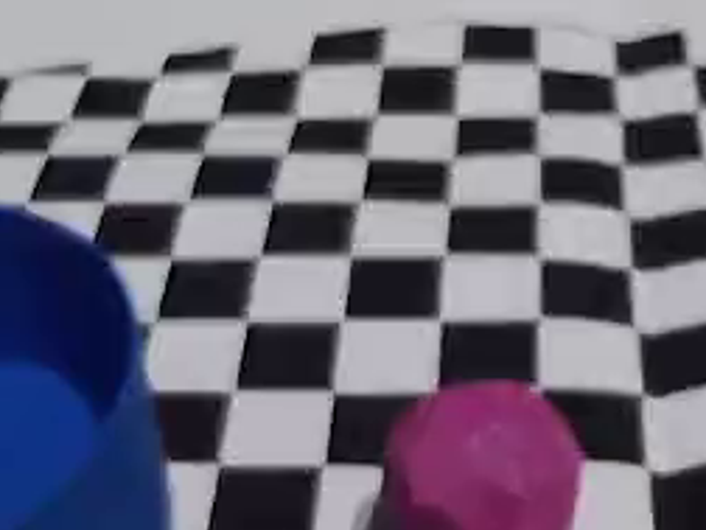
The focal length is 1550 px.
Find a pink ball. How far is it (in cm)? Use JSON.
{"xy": [483, 461], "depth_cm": 24.3}
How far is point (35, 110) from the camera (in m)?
0.374
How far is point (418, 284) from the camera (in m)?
0.321
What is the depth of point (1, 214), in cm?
27.6
